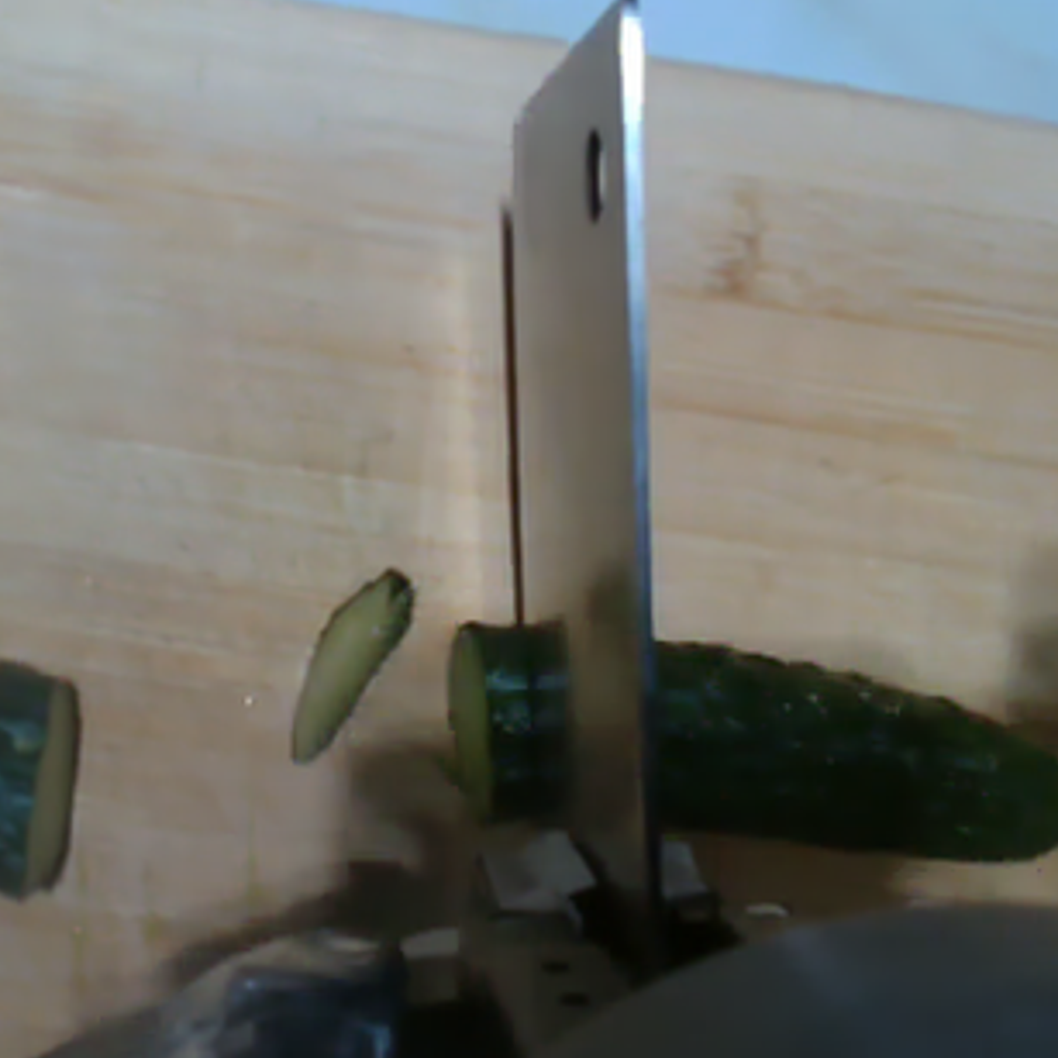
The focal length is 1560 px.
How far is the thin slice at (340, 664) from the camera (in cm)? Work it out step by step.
Physical span: about 3.4 cm
Opposite edges: (291, 736), (405, 572)
Span in pixels = sqrt((405 - 291)^2 + (736 - 572)^2) = 200 px
Depth = focal length * physical span / span in pixels = 1560 * 3.4 / 200 = 26.5 cm
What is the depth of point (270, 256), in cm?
26.5
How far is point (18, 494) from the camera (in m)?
0.265
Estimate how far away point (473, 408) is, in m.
0.266
